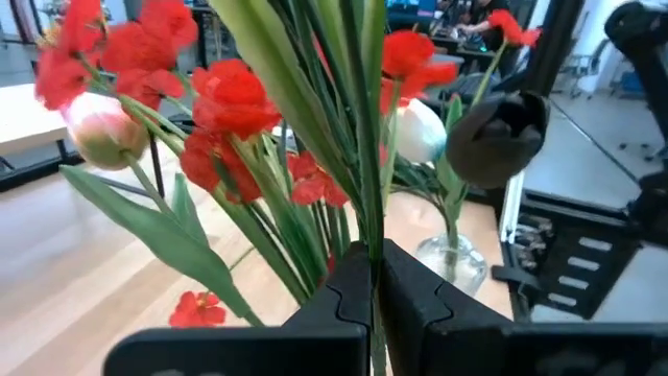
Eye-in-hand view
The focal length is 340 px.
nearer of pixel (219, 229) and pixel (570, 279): Pixel (219, 229)
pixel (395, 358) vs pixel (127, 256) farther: Pixel (127, 256)
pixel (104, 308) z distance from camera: 34.0 centimeters
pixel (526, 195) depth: 62.4 centimeters
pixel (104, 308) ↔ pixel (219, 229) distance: 16.8 centimeters
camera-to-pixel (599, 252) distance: 57.6 centimeters
